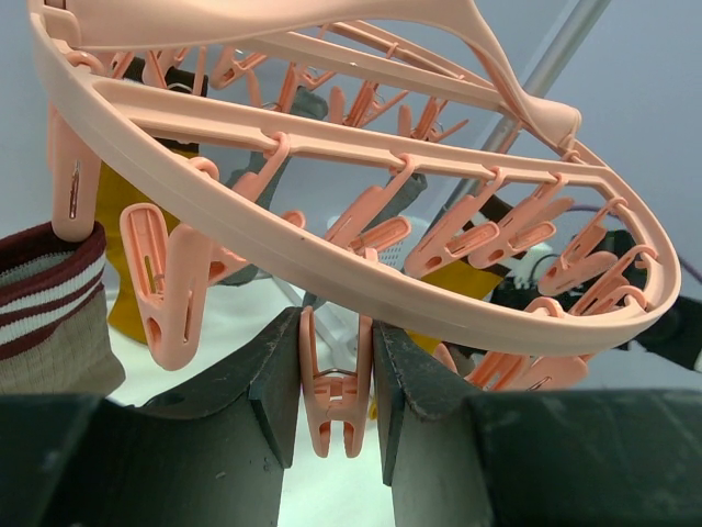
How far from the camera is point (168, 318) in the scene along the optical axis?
0.489ft

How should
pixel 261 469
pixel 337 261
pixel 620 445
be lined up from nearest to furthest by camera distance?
pixel 620 445
pixel 261 469
pixel 337 261

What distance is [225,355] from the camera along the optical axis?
1.639 feet

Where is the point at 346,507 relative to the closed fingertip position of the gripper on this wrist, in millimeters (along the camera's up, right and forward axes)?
(-219, -2, 273)

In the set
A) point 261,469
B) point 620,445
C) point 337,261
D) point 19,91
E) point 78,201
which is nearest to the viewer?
point 620,445

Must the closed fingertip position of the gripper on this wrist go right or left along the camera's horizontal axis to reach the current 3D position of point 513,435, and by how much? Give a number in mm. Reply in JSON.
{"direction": "right", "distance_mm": 18}

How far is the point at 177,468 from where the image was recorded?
52mm

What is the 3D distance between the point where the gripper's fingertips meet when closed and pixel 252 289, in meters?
0.48

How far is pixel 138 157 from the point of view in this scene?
0.12 m

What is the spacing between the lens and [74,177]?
16.5 centimetres

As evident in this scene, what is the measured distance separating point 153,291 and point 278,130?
73 millimetres

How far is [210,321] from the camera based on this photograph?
1.726ft

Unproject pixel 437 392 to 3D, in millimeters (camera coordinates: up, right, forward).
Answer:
(-22, 15, 76)

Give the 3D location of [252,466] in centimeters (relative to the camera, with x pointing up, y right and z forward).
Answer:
(-3.6, -1.8, 7.8)

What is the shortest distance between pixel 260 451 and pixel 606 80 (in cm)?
67.4

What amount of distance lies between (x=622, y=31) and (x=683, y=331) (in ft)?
1.36

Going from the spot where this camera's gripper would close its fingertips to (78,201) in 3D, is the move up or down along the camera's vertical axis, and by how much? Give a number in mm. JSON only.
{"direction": "up", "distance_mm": 44}

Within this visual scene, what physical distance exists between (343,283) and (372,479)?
1.331ft

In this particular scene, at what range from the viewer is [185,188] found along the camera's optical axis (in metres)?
0.12

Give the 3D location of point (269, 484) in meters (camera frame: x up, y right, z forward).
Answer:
(-0.046, -0.018, 0.092)

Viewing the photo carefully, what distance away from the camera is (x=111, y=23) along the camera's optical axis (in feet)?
0.47

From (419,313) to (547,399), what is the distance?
0.09 metres

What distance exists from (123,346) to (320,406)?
0.39 metres

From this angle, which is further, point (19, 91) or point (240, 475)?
point (19, 91)

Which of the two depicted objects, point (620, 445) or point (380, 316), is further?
point (380, 316)

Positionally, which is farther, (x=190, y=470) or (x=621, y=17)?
(x=621, y=17)

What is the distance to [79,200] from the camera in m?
0.17
